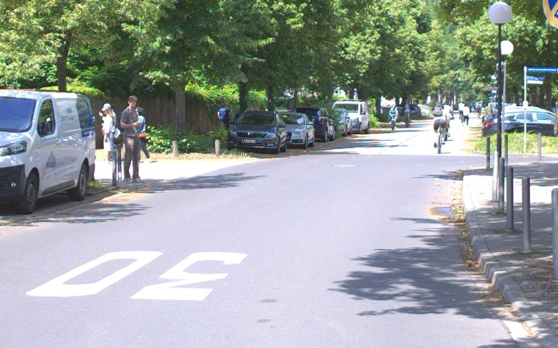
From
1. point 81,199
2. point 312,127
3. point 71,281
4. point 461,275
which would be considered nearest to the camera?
point 71,281

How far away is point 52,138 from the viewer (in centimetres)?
2220

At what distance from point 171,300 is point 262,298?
0.75 m

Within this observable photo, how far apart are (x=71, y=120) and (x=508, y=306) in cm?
1327

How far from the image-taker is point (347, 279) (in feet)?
43.0

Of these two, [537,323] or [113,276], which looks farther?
[113,276]

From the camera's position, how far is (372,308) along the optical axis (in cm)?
1115

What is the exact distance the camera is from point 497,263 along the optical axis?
45.8 ft

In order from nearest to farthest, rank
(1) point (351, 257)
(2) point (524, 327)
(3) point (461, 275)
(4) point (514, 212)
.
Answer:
(2) point (524, 327) < (3) point (461, 275) < (1) point (351, 257) < (4) point (514, 212)

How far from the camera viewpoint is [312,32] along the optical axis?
5659 centimetres

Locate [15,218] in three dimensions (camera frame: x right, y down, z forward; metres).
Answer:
(-3.77, 0.63, 20.32)

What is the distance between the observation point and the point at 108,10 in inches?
982

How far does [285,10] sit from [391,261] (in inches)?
1483

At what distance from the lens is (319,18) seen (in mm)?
55803

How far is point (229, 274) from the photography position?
13.1m

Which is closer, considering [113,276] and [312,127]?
[113,276]

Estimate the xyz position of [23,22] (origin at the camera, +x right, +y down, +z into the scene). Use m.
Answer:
(-4.58, -2.68, 25.33)

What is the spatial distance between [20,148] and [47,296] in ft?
33.5

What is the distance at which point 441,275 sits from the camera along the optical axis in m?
13.5

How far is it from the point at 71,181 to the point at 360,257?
9372 mm

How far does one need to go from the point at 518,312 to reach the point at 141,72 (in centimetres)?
4279

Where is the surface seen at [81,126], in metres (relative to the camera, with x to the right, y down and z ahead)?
(-3.34, -0.80, 23.99)

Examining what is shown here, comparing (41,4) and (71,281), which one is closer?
(71,281)
